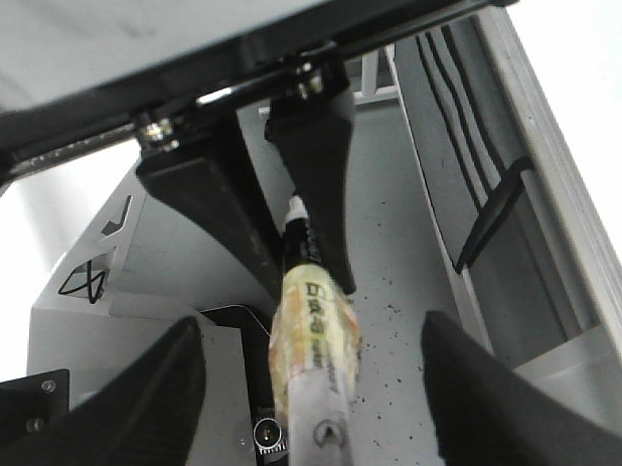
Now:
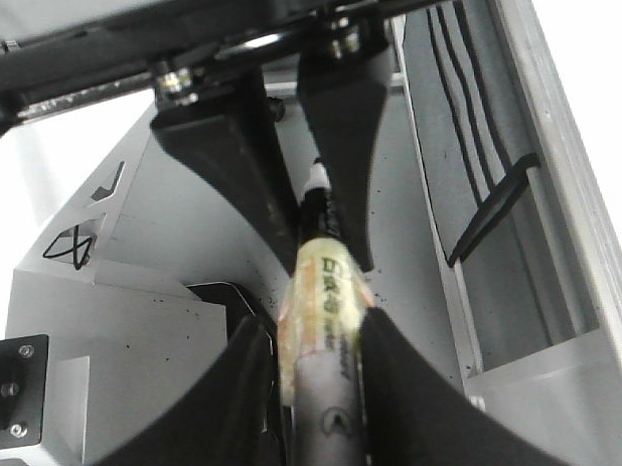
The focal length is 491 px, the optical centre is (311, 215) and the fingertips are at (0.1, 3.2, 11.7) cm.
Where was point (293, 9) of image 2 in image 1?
[260, 60]
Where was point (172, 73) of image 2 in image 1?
[154, 124]
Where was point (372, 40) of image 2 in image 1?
[335, 81]
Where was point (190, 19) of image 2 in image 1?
[168, 75]
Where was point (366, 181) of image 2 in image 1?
[341, 210]
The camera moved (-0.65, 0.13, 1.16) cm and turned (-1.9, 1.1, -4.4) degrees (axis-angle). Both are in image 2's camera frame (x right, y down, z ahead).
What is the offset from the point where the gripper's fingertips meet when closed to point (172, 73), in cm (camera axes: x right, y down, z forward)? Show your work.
Match in image 1: (154, 124)
Lens distortion: small, but the parallax is too slight for a reliable depth
Estimated depth ~ 11.3 cm
Right of the camera = (x - centre x) * depth / focal length = (172 - 311) * 11.3 / 491 = -3.2 cm
Down from the camera = (y - centre y) * depth / focal length = (73 - 215) * 11.3 / 491 = -3.3 cm
Offset = (right, down, depth) - fingertips = (-3.2, -3.3, 11.3) - (0.1, 3.2, 11.7) = (-3.3, -6.5, -0.4) cm
Between the fingers? no
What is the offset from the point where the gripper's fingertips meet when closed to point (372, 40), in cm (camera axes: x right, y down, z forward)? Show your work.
Match in image 1: (335, 81)
Lens distortion: small
Corrected for the turn = (335, 81) rotated by (1.9, -1.1, 4.4) degrees = (337, 65)
Shift in x = 337 - 372 = -35 px
Pixels from centre = 337 - 311 = 26 px
Depth = (focal length * move right - pixels from centre * move ahead) / shift = (491 * (-0.65) - 26 * 1.16) / (-35) = (-319.15 - 30.16) / (-35) = -349.31 / (-35) = 10.0 cm
Right of the camera = (x - centre x) * depth / focal length = (372 - 311) * 10.0 / 491 = 1.2 cm
Down from the camera = (y - centre y) * depth / focal length = (40 - 215) * 10.0 / 491 = -3.6 cm
Offset = (right, down, depth) - fingertips = (1.2, -3.6, 10.0) - (0.1, 3.2, 11.7) = (1.1, -6.8, -1.7) cm
Between the fingers? no
